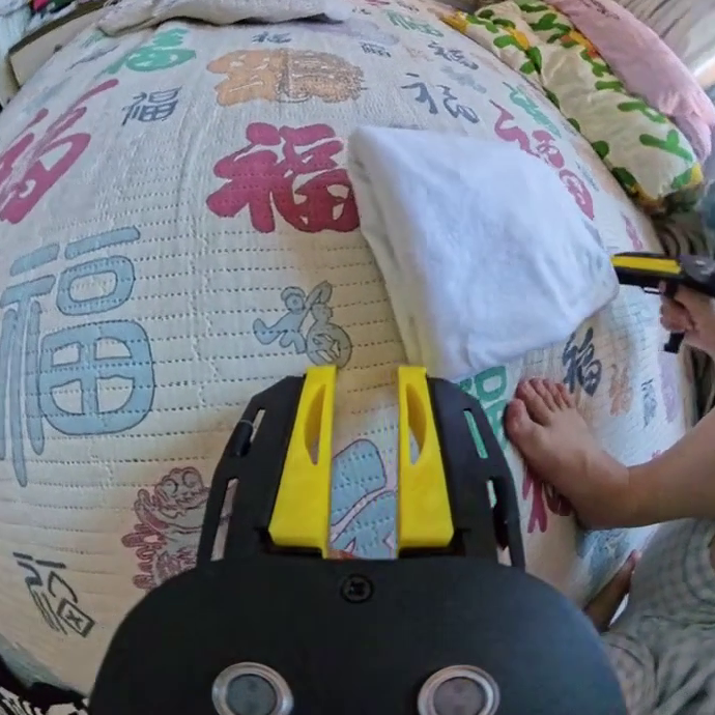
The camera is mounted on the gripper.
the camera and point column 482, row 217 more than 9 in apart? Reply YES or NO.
NO.
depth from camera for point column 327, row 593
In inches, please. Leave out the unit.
1.7
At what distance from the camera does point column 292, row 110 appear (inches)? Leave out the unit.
8.0
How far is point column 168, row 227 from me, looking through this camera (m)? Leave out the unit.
0.155
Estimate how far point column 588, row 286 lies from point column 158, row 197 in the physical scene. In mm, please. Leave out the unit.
362
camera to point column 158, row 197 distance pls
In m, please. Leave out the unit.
0.157
